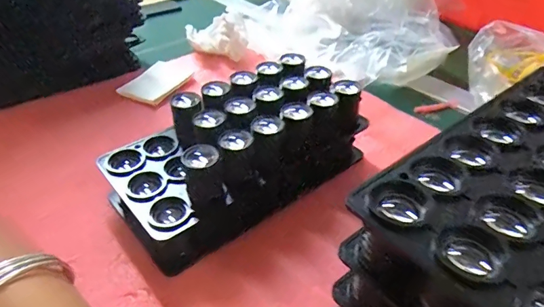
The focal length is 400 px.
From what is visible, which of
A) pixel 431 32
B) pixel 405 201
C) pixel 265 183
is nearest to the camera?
pixel 405 201

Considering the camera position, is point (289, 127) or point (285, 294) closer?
point (285, 294)

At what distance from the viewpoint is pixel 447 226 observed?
6.15 inches

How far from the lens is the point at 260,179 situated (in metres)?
0.274

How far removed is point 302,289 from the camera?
256 millimetres

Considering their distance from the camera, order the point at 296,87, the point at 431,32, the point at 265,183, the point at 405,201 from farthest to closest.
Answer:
the point at 431,32, the point at 296,87, the point at 265,183, the point at 405,201

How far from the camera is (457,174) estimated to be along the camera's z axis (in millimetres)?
185

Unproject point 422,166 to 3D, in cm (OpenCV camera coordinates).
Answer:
(7.0, 0.6, 18.7)

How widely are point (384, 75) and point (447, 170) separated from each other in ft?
0.960

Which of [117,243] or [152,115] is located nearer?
[117,243]

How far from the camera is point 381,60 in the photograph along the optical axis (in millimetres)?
423

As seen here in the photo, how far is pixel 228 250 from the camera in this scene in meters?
0.270

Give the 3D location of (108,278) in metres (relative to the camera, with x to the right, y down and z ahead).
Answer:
(-0.105, 0.080, 0.258)

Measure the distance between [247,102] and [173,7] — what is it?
0.427 metres

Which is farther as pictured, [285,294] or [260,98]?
[260,98]

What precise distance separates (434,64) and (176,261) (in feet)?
1.266

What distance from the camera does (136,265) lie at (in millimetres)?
262

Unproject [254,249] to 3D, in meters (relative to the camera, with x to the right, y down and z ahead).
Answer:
(-0.012, 0.065, 0.273)

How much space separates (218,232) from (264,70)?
0.142 m

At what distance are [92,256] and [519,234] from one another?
253 mm

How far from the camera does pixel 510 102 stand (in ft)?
0.749

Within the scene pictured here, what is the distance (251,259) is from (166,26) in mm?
457

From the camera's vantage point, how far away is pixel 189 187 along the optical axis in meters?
0.264
